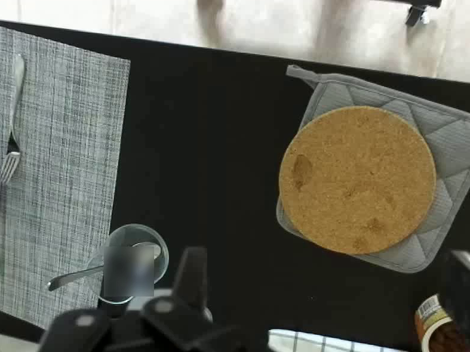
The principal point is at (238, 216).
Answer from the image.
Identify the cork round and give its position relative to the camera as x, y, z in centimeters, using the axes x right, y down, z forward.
(14.0, -5.0, 51.8)
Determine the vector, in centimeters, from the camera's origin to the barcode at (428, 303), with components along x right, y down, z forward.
(23.8, 10.8, 54.9)
